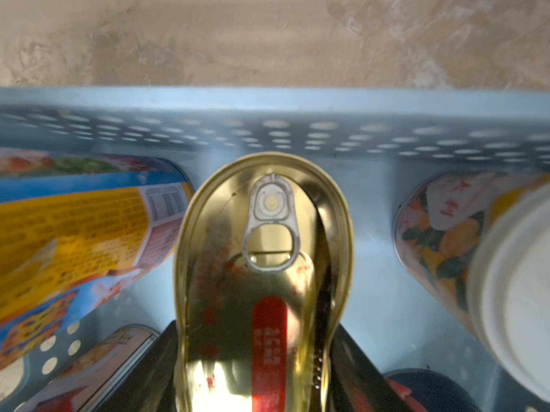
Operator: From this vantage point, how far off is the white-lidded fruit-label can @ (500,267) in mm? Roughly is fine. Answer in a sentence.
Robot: That's 71 millimetres.
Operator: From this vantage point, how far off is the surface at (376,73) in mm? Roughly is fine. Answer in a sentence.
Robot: That's 136 millimetres.
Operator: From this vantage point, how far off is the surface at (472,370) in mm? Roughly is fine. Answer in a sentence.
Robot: That's 153 millimetres.
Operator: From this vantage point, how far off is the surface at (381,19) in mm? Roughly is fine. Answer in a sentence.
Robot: That's 132 millimetres.
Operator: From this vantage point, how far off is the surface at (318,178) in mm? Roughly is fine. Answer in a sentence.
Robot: That's 81 millimetres.
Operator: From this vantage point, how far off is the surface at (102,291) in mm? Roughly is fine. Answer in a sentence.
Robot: That's 92 millimetres.
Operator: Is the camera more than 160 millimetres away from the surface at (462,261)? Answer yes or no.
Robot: No
